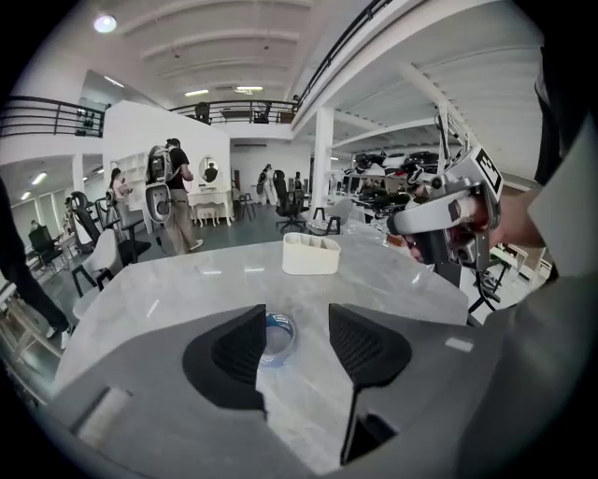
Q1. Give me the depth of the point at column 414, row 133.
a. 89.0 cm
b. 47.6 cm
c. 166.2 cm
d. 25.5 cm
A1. a

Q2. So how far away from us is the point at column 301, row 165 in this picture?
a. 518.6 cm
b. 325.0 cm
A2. a

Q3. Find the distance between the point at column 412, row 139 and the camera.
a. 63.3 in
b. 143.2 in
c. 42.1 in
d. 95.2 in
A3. c

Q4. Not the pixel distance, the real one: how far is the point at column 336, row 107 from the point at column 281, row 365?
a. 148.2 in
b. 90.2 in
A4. a

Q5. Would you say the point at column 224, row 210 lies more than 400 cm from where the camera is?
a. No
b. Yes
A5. a

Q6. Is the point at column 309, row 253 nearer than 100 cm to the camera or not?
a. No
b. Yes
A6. b

